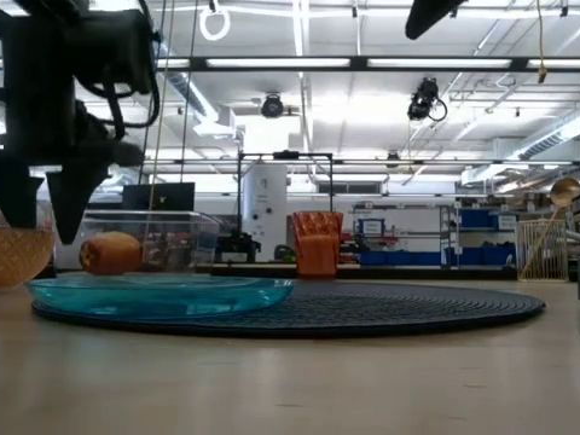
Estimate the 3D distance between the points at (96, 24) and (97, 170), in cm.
13.2
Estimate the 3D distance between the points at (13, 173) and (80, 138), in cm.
9.8
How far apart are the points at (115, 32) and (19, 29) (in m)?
0.088
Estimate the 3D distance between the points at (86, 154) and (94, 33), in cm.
11.0
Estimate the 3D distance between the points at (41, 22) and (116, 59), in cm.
9.6
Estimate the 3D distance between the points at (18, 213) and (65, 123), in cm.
10.0
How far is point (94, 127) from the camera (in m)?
0.425
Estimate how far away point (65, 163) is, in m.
0.373
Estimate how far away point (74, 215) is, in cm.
38.3
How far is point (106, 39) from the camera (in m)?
0.351
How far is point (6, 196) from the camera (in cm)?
37.6
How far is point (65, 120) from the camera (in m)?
0.378
